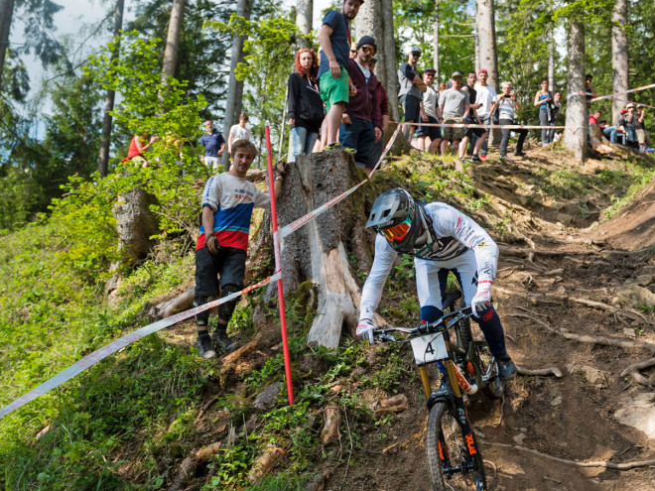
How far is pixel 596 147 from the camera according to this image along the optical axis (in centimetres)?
1490

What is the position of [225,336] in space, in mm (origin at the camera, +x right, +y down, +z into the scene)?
(-994, 890, 5356)

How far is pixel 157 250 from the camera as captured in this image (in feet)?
28.6

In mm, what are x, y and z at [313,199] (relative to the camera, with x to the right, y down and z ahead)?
(-171, -497, 6159)

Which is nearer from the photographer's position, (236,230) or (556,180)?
(236,230)

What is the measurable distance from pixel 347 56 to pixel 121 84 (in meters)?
3.13

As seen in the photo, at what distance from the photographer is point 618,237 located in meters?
8.74

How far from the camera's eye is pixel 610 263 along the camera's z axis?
7.58 m

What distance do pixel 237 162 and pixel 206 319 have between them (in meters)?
1.59

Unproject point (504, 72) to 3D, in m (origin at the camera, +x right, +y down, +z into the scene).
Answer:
(9.62, -9.52, 32.76)

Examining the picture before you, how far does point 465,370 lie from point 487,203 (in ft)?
17.0

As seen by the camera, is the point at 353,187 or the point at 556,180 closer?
the point at 353,187

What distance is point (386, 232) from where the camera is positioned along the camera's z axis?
3978 millimetres

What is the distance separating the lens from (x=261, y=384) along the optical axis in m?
4.79

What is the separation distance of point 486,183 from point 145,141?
5.93m

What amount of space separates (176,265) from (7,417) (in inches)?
130

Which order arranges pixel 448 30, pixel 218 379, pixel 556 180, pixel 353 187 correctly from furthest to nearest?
pixel 448 30
pixel 556 180
pixel 353 187
pixel 218 379

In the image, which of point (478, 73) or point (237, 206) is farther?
point (478, 73)

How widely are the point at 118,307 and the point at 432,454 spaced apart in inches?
227

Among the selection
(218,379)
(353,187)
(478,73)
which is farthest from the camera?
(478,73)

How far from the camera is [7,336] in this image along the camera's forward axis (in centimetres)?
795

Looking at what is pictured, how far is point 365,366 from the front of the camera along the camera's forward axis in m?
4.86

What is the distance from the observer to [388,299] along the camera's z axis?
5954 mm
